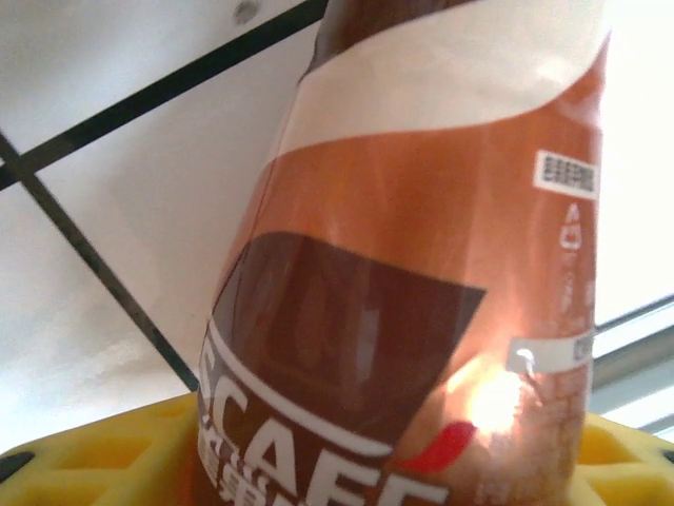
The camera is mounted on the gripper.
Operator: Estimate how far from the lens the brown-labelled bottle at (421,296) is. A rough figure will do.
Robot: Maybe 2 inches.
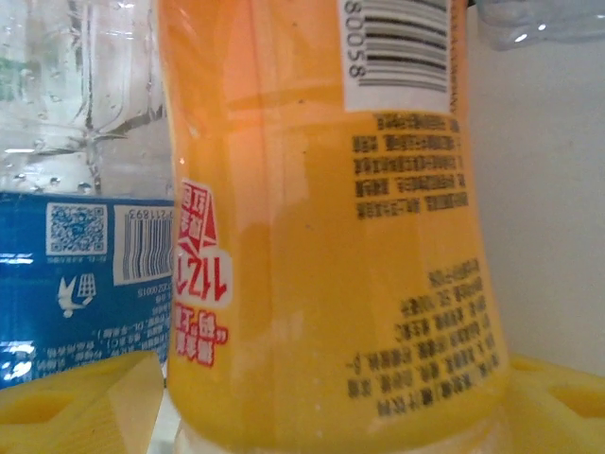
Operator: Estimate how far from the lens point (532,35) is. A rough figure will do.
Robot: Maybe 3 inches.
